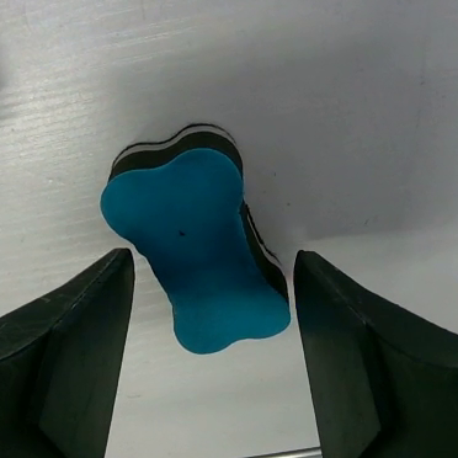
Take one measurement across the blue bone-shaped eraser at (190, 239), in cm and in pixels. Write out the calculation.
Real span ~ 6.8 cm
Opposite edges: (155, 142), (229, 344)
Span in pixels = sqrt((229 - 155)**2 + (344 - 142)**2) = 215 px
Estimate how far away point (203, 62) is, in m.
0.13
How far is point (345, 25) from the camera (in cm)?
12.4
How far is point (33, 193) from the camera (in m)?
0.15
